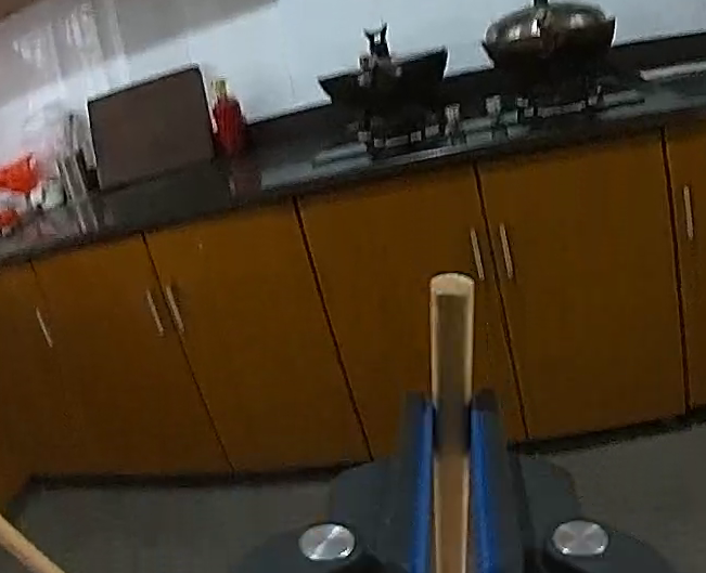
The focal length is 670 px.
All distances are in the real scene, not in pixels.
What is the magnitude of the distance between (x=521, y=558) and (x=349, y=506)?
26 millimetres

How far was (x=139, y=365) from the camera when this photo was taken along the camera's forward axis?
1590 mm

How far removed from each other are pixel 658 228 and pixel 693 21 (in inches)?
28.85

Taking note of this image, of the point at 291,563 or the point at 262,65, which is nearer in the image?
the point at 291,563

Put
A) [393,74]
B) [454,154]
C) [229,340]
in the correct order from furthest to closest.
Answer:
1. [229,340]
2. [393,74]
3. [454,154]

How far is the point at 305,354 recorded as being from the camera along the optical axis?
1480mm

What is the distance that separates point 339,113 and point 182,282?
675 millimetres

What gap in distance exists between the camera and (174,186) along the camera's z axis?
5.509 feet

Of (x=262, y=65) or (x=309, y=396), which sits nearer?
(x=309, y=396)

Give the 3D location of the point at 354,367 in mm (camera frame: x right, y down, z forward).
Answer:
(1, 179, 1471)

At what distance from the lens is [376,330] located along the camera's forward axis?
142.2 centimetres

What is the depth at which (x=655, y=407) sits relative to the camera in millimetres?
1373

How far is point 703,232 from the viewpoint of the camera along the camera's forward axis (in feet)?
3.934

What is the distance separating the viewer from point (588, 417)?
4.639 feet

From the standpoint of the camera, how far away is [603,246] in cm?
125.4

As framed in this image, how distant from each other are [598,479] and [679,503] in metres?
0.202

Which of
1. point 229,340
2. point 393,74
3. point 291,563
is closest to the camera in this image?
point 291,563

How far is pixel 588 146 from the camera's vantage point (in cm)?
118.9

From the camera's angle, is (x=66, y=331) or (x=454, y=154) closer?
(x=454, y=154)

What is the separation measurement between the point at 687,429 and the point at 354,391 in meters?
0.779

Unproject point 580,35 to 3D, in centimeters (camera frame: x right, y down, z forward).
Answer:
(47.6, -53.8, 129.0)

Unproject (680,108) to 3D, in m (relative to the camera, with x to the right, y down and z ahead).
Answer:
(0.614, -0.336, 1.121)

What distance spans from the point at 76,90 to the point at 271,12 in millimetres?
720
